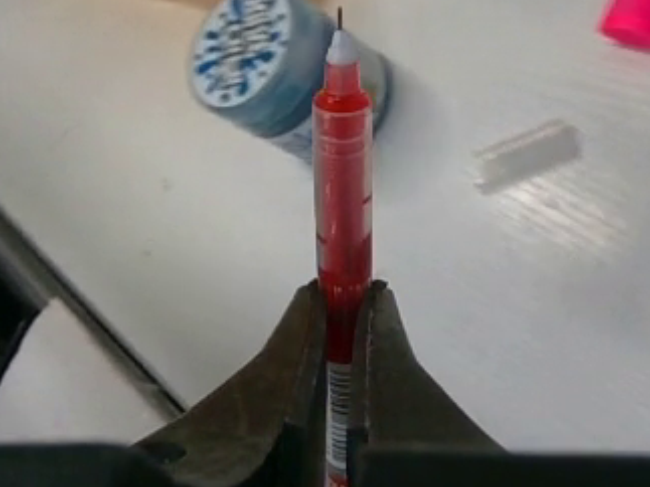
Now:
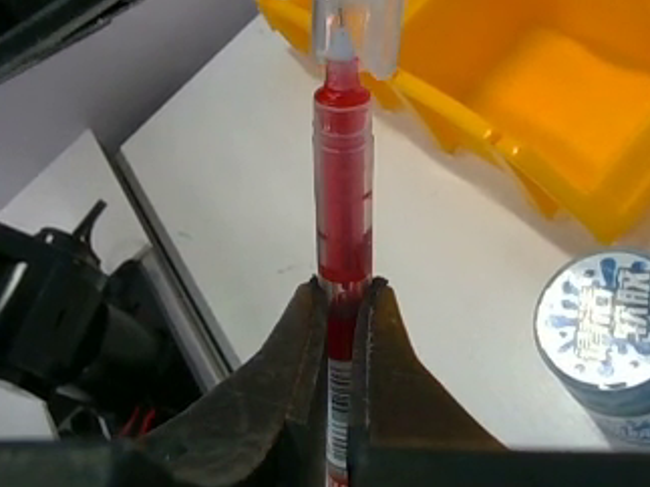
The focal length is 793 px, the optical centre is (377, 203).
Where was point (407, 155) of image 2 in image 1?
[130, 2]
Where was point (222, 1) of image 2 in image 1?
out of view
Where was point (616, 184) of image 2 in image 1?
out of view
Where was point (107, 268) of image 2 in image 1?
out of view
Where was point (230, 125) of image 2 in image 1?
out of view
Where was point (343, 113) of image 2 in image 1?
moved
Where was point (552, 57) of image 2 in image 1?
out of view
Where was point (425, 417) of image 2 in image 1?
on the gripper
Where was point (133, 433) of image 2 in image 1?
out of view
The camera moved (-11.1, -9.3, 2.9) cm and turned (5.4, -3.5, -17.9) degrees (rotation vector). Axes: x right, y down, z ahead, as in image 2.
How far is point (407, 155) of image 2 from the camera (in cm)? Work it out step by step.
Same point in image 1: (130, 2)
Lens distortion: small
With the camera's turn undone = (130, 2) rotated by (-5.4, 3.5, 17.9) degrees = (246, 25)
Parallax in x = 246 - 407 = -161 px
Pixels from centre = 246 - 377 = -131 px
Depth = (focal length · move right - pixels from centre · move ahead) / parallax = (793 · (-11.1) - (-131) · 2.9) / (-161) = (-8802.3 - (-379.9)) / (-161) = -8422.4 / (-161) = 52.3 cm
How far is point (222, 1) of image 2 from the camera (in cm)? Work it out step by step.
Same point in image 1: out of view, so can't triangulate
Depth ≈ 72.4 cm
